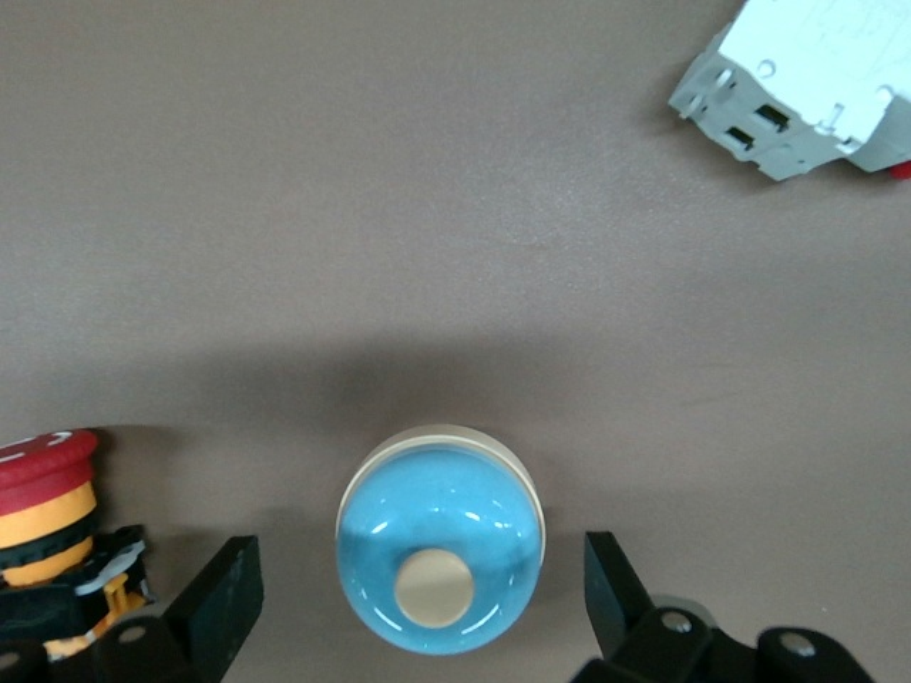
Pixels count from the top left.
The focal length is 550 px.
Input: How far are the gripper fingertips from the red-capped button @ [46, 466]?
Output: It measures 10.7 centimetres.
